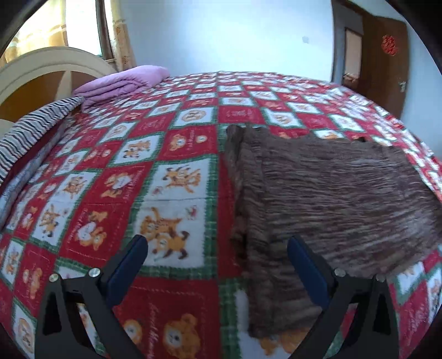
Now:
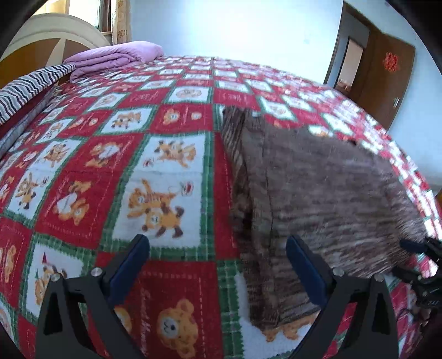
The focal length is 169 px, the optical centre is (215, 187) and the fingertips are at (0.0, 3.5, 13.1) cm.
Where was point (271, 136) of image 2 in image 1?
[272, 147]
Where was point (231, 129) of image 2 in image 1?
[233, 148]
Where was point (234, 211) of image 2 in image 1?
[235, 231]
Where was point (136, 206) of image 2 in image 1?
[147, 233]
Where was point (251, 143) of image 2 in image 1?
[249, 157]
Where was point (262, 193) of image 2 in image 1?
[257, 205]
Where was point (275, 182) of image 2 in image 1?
[272, 192]
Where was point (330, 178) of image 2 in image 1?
[336, 182]
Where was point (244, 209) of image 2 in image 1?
[242, 230]
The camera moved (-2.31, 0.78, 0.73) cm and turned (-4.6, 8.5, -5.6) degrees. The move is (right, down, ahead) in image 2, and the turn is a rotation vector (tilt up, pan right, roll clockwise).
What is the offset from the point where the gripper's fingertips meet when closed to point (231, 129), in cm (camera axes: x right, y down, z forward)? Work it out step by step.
Same point in image 1: (233, 148)
Lens distortion: small
Corrected for the turn = (233, 148) rotated by (4.6, -8.5, 5.6) degrees = (212, 134)
Shift in x = 212 - 231 = -19 px
Pixels from centre = 212 - 215 = -3 px
Depth = (focal length * move right - pixels from centre * move ahead) / shift = (169 * (-2.31) - (-3) * 0.73) / (-19) = (-390.39 - (-2.19)) / (-19) = -388.2 / (-19) = 20.4 cm
Right of the camera ~ 1.9 cm
Down from the camera ~ -7.4 cm
Offset = (right, down, depth) - fingertips = (1.9, -7.4, 20.4) - (0.0, 3.5, 13.1) = (1.9, -10.9, 7.3) cm
Is that point where the fingertips would close? no
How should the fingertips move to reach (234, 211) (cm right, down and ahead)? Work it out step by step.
Same point in image 1: (235, 231)
Lens distortion: small
Corrected for the turn = (235, 231) rotated by (4.6, -8.5, 5.6) degrees = (206, 217)
Shift in x = 206 - 234 = -28 px
Pixels from centre = 206 - 215 = -9 px
Depth = (focal length * move right - pixels from centre * move ahead) / shift = (169 * (-2.31) - (-9) * 0.73) / (-28) = (-390.39 - (-6.57)) / (-28) = -383.82 / (-28) = 13.7 cm
Right of the camera = (x - centre x) * depth / focal length = (234 - 215) * 13.7 / 169 = 1.5 cm
Down from the camera = (y - centre y) * depth / focal length = (211 - 187) * 13.7 / 169 = 1.9 cm
Offset = (right, down, depth) - fingertips = (1.5, 1.9, 13.7) - (0.0, 3.5, 13.1) = (1.5, -1.6, 0.6) cm
Is that point where the fingertips would close? maybe
